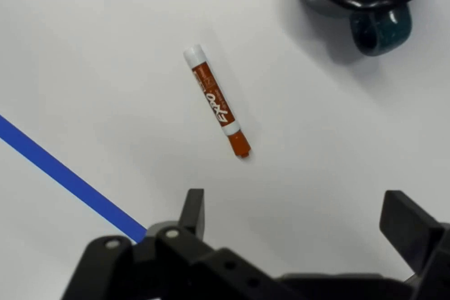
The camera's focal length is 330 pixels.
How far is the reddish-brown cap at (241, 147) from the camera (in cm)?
35.5
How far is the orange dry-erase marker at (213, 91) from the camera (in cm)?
32.7
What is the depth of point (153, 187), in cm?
38.3
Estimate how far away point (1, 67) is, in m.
0.353
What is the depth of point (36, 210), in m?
0.408
